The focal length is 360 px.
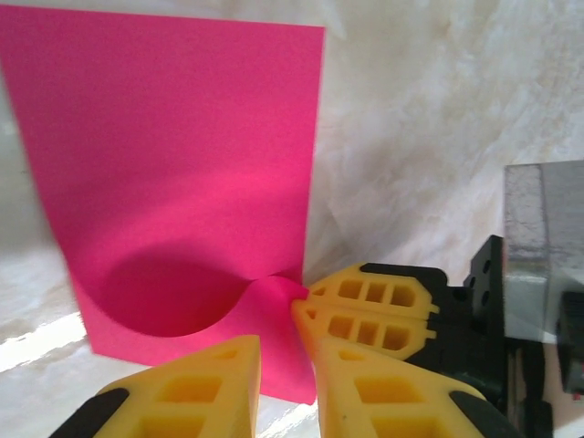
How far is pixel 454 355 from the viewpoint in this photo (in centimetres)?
11.8

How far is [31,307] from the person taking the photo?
0.346 feet

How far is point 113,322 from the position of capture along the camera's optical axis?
0.399 feet

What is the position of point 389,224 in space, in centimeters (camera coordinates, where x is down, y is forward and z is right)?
(0.1, 21.5, 6.2)

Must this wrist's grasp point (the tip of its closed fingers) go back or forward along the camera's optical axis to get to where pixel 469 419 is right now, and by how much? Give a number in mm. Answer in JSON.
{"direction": "back", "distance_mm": 39}

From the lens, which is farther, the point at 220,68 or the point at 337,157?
the point at 337,157

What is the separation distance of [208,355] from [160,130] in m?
0.071

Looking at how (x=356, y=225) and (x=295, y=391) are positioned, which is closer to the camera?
(x=295, y=391)

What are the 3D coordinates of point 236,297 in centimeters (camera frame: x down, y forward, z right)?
(3.2, 15.3, -2.1)

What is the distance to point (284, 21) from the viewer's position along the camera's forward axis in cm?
13.1

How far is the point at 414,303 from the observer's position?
0.446 feet

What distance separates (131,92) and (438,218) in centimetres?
21.7

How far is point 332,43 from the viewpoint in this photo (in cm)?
14.8

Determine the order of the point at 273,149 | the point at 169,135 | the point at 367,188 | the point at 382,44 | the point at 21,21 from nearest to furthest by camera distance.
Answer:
the point at 21,21 < the point at 169,135 < the point at 273,149 < the point at 382,44 < the point at 367,188

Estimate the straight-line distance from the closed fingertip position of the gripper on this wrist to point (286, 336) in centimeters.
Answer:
6.0

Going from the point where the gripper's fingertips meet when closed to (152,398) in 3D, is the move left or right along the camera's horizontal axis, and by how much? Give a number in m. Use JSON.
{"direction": "left", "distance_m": 0.024}

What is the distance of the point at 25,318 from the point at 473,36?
10.25 inches

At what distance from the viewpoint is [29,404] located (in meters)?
0.113

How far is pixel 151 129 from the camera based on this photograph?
0.363 ft

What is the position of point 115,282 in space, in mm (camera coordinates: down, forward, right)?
(20, 118, -56)

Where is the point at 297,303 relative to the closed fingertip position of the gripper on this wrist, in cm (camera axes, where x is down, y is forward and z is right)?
(0.1, 6.1, 0.4)

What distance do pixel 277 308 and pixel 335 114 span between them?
0.294ft

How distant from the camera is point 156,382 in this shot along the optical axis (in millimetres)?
66

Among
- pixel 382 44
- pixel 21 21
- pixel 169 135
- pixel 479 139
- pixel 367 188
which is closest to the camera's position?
pixel 21 21

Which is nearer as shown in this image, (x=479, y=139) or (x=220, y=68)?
(x=220, y=68)

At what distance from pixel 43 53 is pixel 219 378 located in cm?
9.0

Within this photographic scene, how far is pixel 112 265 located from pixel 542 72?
357mm
